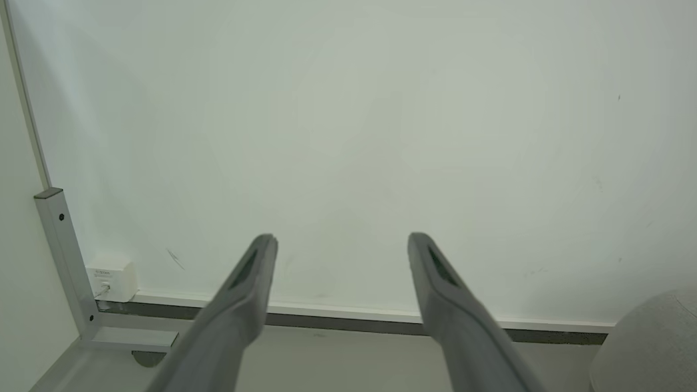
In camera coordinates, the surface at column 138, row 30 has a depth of 55.9 cm.
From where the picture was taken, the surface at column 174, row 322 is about 74.2 cm away.
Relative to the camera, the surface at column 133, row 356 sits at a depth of 64.3 cm.
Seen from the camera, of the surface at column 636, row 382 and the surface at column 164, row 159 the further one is the surface at column 164, row 159.
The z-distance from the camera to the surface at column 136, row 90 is 59.3 cm.
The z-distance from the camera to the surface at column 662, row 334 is 47.4 cm.
